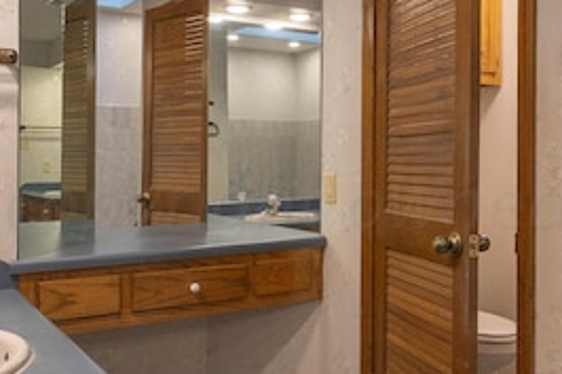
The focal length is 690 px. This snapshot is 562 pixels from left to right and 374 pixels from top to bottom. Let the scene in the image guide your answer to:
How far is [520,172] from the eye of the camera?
70.1 inches

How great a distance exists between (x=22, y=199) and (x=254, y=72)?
1.05 metres

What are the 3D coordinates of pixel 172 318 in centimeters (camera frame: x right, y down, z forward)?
(-35, 42, 219)

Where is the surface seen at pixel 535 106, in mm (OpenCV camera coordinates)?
(651, -204, 1762)

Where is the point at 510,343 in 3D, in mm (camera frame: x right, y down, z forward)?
(879, 600, 2613)

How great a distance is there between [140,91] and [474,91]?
1.43 m

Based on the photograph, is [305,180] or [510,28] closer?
[305,180]

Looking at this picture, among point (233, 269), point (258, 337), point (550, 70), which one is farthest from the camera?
point (258, 337)

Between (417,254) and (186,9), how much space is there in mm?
1404

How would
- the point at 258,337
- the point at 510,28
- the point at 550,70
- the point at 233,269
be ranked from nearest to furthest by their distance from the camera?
the point at 550,70
the point at 233,269
the point at 258,337
the point at 510,28

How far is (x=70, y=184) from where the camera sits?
247cm

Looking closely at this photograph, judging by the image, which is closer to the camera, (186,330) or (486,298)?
(186,330)

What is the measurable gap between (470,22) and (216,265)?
3.63 feet

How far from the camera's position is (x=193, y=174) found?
110 inches

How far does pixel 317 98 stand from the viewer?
105 inches

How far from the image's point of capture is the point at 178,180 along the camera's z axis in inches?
110

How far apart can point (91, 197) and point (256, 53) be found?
850 millimetres

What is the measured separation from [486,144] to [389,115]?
1344 millimetres

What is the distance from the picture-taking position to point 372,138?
2345 mm

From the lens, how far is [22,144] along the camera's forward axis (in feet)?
6.88

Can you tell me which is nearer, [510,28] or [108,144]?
[108,144]

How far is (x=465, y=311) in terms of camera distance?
5.82 ft

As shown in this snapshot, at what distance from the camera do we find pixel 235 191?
2.82 m
